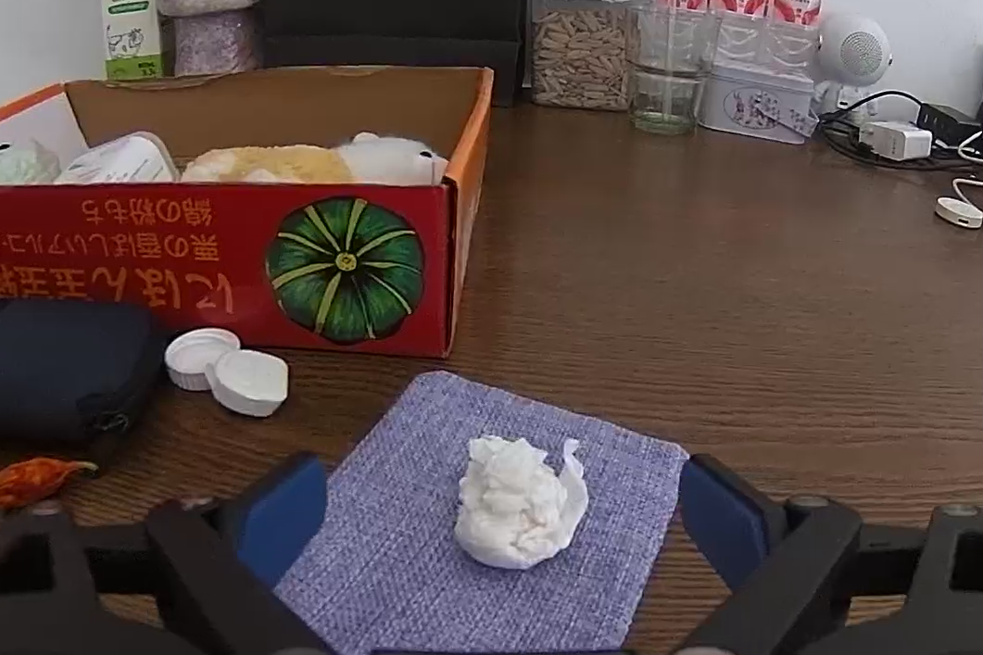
Dragging both straight at the camera, does the white tissue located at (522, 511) reach it after the plush toy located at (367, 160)?
1: no 2: yes

1

Knock the white tissue into the plush toy: which way does the plush toy go on camera, right or left?
1: right 2: left

2

If this scene were split into depth-ordered layers for compositing, would the layer for the plush toy sit above the layer for the white tissue?
1: no 2: yes

1

